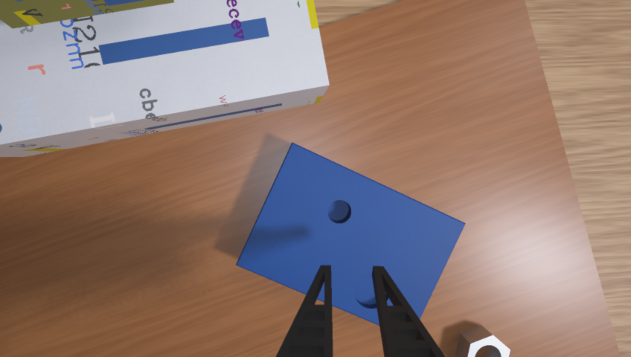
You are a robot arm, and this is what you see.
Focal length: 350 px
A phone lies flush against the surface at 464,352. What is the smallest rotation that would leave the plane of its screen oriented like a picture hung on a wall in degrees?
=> roughly 1°
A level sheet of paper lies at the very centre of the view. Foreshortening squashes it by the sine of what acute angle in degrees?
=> roughly 84°
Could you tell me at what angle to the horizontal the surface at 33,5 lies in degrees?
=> roughly 75°
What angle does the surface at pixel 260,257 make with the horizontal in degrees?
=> roughly 0°
